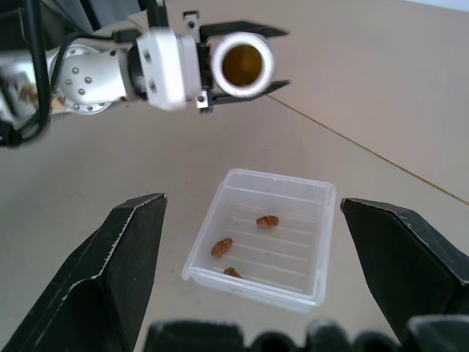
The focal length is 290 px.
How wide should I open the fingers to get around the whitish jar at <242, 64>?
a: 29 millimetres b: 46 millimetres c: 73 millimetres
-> b
